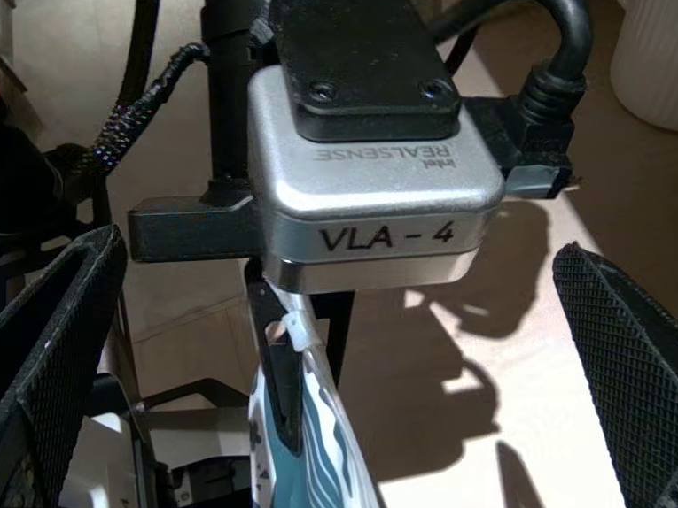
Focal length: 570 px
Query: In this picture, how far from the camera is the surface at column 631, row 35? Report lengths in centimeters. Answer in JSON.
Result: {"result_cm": 35.4}
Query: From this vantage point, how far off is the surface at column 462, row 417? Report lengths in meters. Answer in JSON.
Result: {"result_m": 0.304}
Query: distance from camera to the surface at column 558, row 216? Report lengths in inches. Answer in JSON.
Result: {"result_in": 13.9}
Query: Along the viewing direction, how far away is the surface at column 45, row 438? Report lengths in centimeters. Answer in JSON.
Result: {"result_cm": 7.9}
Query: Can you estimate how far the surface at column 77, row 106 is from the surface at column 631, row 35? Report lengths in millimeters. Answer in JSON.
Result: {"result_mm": 1744}
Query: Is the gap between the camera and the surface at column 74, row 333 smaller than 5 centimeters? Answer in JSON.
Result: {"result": false}
